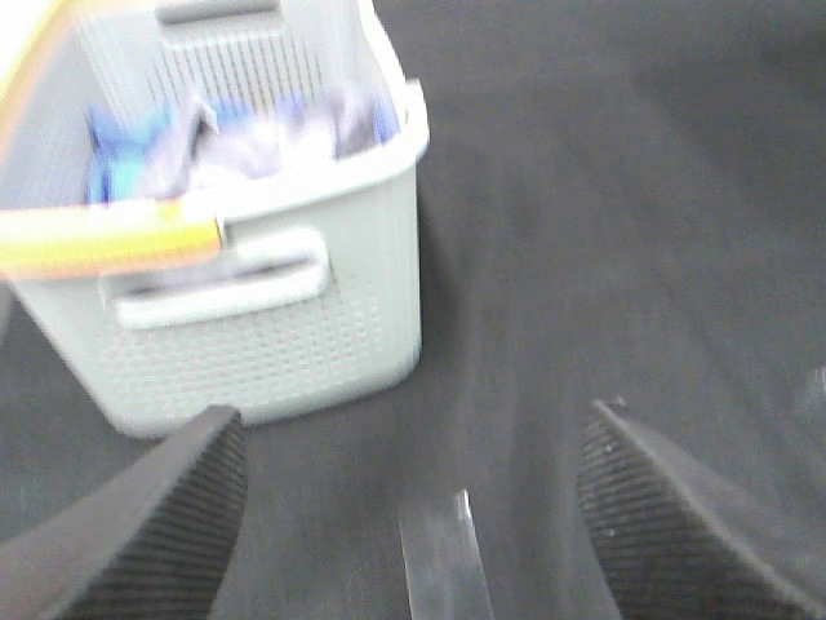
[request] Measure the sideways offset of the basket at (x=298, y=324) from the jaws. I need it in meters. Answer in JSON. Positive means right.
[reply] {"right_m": -0.064}
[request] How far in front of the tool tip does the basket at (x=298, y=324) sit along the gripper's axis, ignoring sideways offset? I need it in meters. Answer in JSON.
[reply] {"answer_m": 0.249}
